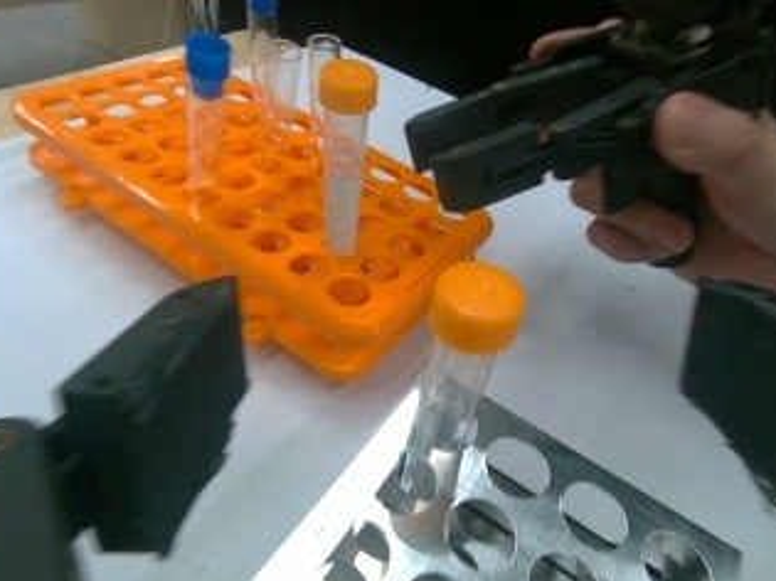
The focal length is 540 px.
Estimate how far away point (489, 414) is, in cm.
16.3
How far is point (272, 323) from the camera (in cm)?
24.1
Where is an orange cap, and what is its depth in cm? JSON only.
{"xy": [479, 294], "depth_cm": 11.8}
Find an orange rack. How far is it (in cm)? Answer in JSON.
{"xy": [331, 304], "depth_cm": 21.7}
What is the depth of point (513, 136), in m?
0.175
